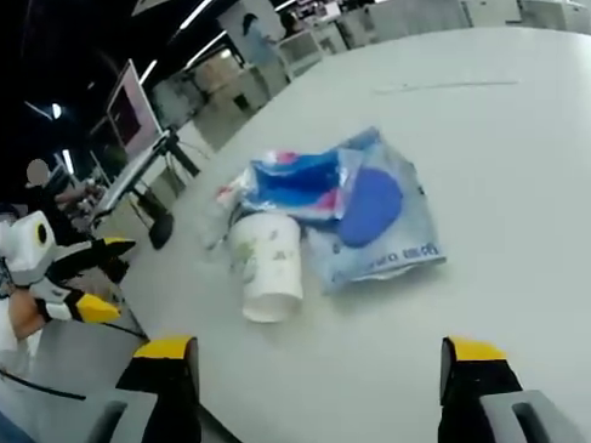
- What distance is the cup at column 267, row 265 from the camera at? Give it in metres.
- 0.204 metres.
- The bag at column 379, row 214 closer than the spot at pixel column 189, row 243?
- yes
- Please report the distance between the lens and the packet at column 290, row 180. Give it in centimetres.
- The packet at column 290, row 180 sits about 29.6 centimetres away.
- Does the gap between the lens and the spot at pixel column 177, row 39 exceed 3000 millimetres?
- yes
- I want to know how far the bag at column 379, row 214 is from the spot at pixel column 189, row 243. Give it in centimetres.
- Straight line: 32.8 centimetres.
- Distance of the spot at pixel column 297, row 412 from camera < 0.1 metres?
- no
